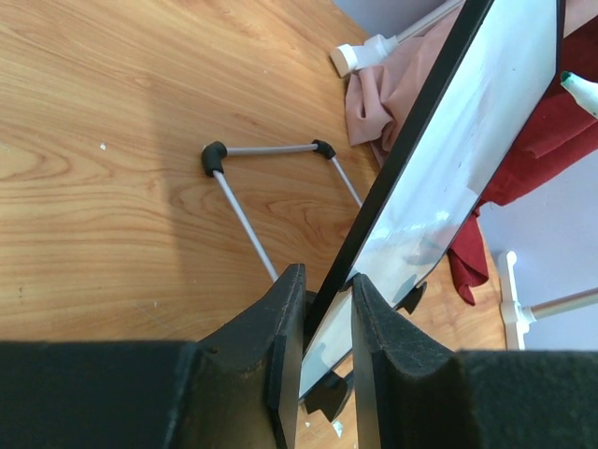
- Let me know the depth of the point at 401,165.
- around 0.113m
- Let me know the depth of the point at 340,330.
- around 0.167m
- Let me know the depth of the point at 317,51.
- around 0.443m
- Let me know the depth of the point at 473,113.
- around 0.150m
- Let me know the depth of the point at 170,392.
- around 0.033m
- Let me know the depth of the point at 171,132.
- around 0.235m
